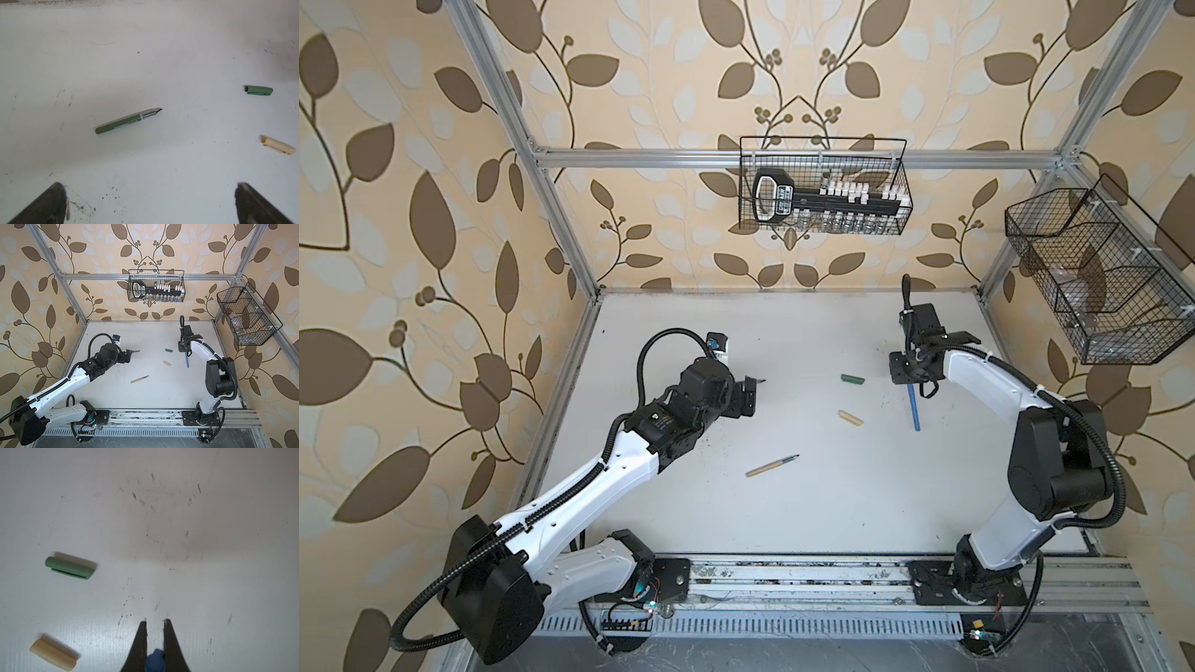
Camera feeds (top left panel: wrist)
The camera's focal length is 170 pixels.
How far is the green pen seen at (118,125) from me, looking through this camera?
Answer: 29.9 centimetres
Lateral offset direction of the green pen seen at (118,125) relative to the TCP: left or right?
Answer: left
